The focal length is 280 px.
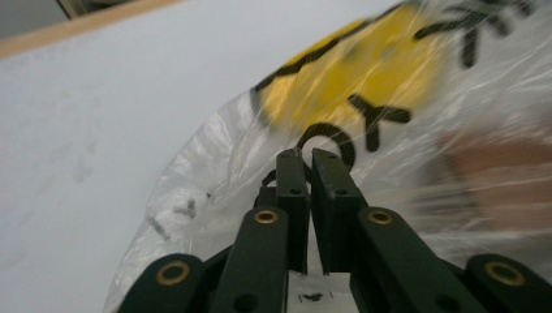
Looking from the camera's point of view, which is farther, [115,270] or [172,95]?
[172,95]

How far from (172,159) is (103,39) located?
0.182 metres

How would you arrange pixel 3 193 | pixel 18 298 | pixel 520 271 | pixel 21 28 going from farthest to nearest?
1. pixel 21 28
2. pixel 3 193
3. pixel 18 298
4. pixel 520 271

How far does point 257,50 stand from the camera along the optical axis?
250 millimetres

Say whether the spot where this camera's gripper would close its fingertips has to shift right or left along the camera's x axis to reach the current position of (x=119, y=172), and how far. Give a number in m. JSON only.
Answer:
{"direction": "left", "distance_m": 0.110}

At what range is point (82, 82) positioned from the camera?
23.8cm

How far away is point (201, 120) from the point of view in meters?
0.203

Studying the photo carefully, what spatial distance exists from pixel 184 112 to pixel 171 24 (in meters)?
0.134

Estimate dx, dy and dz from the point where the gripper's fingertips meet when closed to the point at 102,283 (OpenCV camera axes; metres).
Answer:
(-0.097, 0.056, 0.027)

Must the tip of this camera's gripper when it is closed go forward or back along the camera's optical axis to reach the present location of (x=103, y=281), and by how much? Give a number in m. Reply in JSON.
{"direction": "forward", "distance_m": 0.028}

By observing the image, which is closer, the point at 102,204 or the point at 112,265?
the point at 112,265

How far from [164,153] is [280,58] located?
12.5 cm

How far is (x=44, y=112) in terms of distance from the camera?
0.218m

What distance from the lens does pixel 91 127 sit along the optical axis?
0.676 feet

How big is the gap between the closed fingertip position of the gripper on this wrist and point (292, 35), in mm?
189

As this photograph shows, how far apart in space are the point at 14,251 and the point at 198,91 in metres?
0.148

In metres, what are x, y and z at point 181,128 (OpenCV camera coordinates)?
(-0.067, -0.020, 0.200)

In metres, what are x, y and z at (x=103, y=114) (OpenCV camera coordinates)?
(-0.132, -0.032, 0.213)

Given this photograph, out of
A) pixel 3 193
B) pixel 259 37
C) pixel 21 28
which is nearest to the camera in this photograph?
pixel 3 193

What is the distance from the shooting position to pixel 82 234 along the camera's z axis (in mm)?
157

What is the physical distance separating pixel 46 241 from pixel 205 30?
0.215m

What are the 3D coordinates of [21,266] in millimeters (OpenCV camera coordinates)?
(-134, 58, 148)

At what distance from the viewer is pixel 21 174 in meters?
0.184

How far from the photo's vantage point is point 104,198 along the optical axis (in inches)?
6.68

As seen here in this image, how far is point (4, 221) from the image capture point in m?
0.164

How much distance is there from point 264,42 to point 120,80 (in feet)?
0.422

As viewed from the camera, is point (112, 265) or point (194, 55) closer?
point (112, 265)
